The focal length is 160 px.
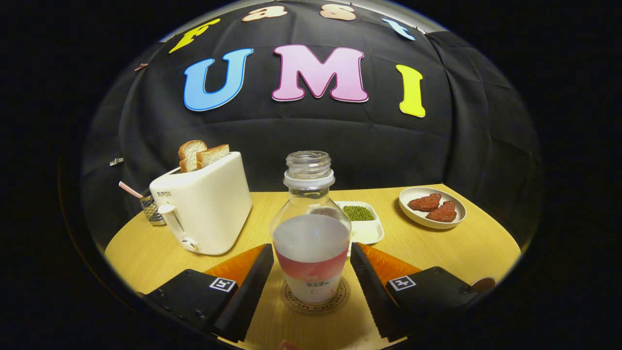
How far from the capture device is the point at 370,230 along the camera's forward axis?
0.904 ft

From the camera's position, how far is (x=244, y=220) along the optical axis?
315mm

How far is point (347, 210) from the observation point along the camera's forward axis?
347 mm

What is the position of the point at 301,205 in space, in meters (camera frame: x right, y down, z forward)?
(-0.008, 0.017, 0.095)

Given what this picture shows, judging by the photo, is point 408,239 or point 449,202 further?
point 449,202

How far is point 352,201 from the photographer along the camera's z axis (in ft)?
1.367

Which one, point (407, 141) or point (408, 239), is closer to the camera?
point (408, 239)

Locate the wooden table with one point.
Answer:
[447, 248]

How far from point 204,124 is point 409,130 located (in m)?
0.807

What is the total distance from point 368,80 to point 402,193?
0.480m

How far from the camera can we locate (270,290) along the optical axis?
156 mm

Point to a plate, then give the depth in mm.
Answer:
(433, 206), 318 mm

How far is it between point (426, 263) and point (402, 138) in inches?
22.01

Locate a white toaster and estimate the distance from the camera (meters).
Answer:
(204, 204), 0.184 meters

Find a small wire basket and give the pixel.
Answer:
[152, 211]

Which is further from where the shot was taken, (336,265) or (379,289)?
(336,265)

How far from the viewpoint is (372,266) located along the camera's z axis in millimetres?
94

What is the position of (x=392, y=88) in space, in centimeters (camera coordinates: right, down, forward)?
(31.6, -43.1, 48.0)

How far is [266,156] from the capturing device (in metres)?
0.523

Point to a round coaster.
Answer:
(317, 308)

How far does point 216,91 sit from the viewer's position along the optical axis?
39.6 cm

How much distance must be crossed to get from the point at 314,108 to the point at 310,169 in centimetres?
48.3

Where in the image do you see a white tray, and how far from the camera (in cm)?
(367, 228), 28.2 cm
